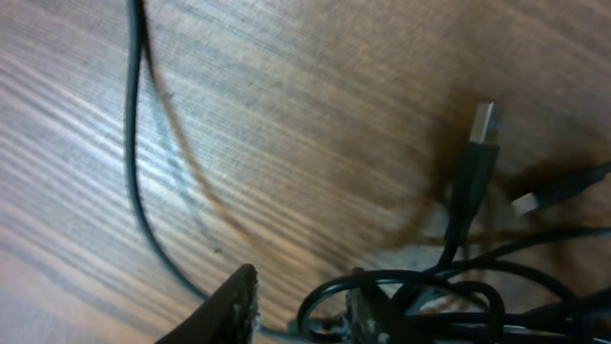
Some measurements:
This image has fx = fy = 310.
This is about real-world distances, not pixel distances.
<question>Any idea how far the point at (422, 18) is from the point at (227, 317)?</question>
<answer>102 mm</answer>
<question>Can you tell me whether the point at (549, 201) or the point at (125, 207) is closer to the camera?</question>
<answer>the point at (549, 201)</answer>
<question>how about the point at (264, 90), is it farther than 200 mm from the camera</question>
<answer>no</answer>
<question>If I'm looking through this camera, how far away is the point at (422, 18)?</question>
<answer>98 mm</answer>
<question>What's the spatial distance between the point at (321, 154) and the point at (264, 90)?</question>
<answer>32 mm</answer>
<question>So how far is the point at (125, 207) from the point at (371, 262)?</question>
<answer>118 mm</answer>
<question>From the camera, how far is the point at (321, 154)?</question>
<answer>122 mm</answer>
